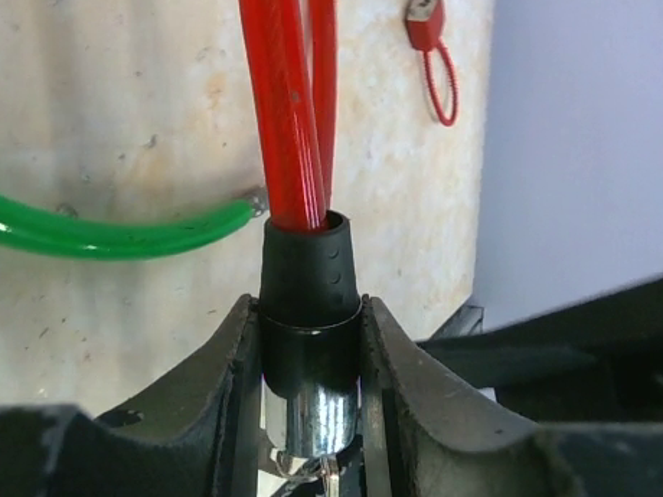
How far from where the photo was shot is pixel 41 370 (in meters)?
0.164

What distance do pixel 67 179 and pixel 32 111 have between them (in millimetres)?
22

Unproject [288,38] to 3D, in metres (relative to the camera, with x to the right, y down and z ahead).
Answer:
(-0.009, -0.042, 0.112)

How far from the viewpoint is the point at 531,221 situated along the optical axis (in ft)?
2.341

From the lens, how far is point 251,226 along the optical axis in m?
0.255

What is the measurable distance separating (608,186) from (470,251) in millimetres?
177

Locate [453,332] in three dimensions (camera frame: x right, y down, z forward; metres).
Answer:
(0.135, 0.093, 0.634)

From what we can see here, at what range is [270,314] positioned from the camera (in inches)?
5.09

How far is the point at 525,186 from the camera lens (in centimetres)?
71.0

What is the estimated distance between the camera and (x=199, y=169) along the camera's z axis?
21.8 cm

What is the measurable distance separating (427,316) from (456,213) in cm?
12.2

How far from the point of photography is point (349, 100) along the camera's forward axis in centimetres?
33.2

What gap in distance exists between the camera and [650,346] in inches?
7.39

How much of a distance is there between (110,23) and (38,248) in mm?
75

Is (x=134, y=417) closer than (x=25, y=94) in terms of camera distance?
Yes

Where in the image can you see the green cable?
(30, 226)

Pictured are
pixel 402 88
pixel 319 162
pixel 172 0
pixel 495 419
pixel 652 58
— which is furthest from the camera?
pixel 652 58

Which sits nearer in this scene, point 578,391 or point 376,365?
point 376,365
